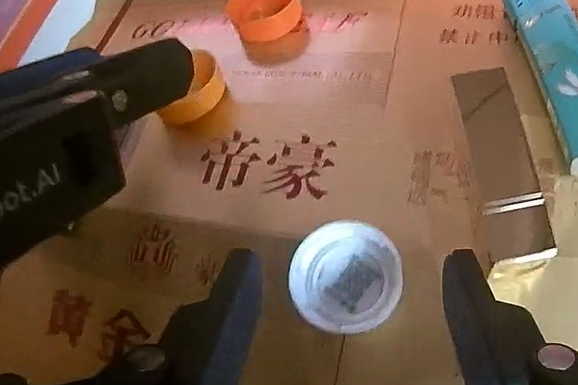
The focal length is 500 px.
Looking at a see-through print of this image from behind, is the white cap seen at (344, 286) to the right or left of the teal lighter?
right
Suppose you stand behind the camera facing the same way. Which shoulder, left or right, is the gold box seen at (498, 145) farther from?
left
To grab the teal lighter, should the gripper move toward the left or right side of the image?
right
If the picture were flipped upside down, would the teal lighter be below the white cap seen at (344, 286)?
yes
